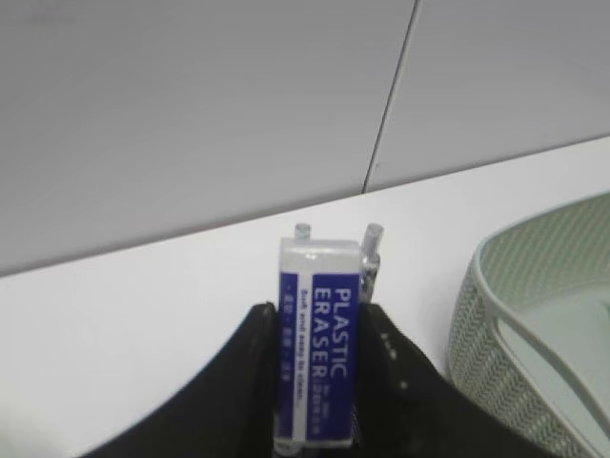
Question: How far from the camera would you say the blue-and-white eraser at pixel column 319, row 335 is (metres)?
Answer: 0.109 m

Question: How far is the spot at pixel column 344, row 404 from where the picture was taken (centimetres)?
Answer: 11.1 cm

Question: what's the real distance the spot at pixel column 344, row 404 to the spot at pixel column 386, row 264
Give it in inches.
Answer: 9.4 in

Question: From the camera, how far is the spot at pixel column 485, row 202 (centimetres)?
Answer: 41.4 cm

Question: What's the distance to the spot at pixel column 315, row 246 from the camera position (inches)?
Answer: 4.3 in

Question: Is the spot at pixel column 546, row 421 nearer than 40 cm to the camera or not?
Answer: yes

